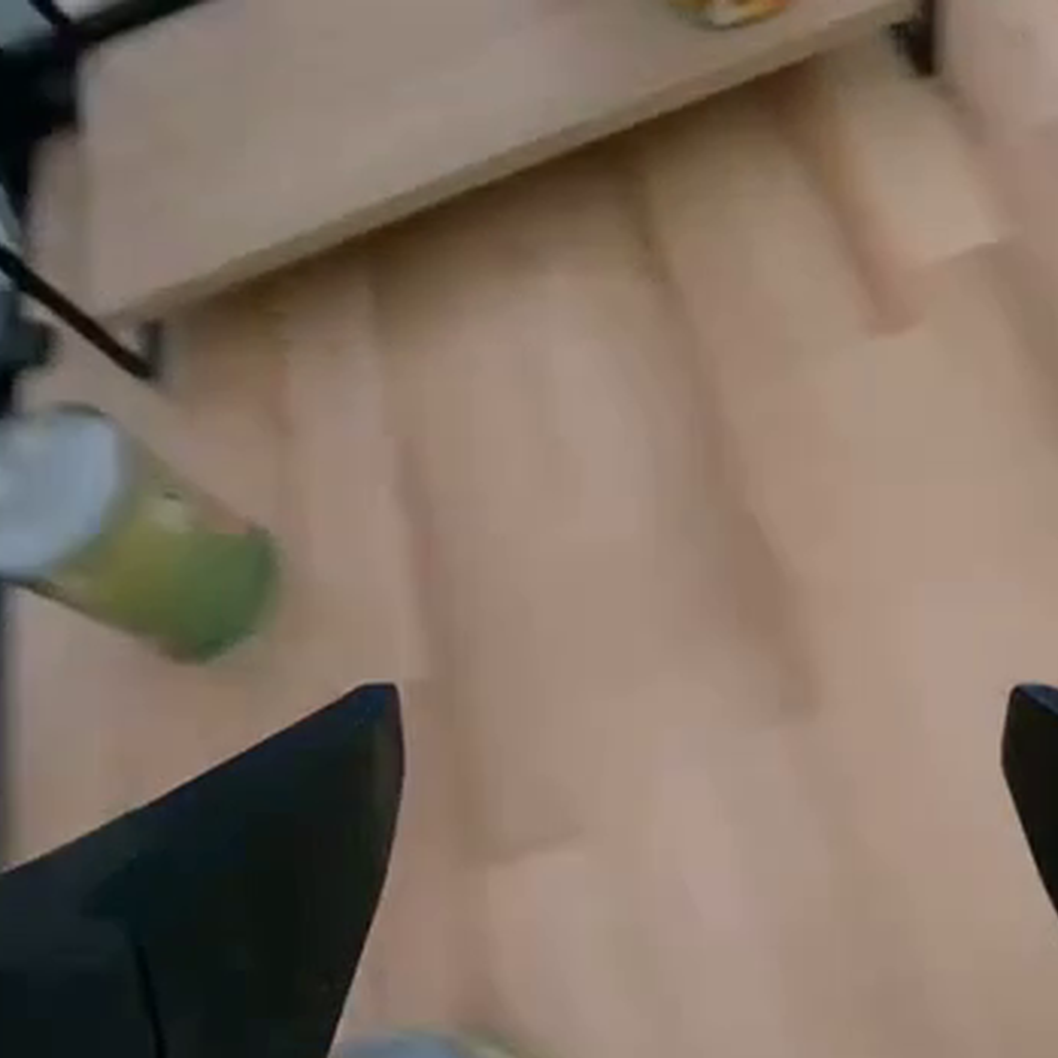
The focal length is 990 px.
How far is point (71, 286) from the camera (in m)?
0.516
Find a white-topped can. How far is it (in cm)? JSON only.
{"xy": [119, 544], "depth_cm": 34.3}
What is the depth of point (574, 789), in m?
0.352
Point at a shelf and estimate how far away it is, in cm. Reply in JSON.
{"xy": [422, 122], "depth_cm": 44.6}
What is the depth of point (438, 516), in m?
0.412
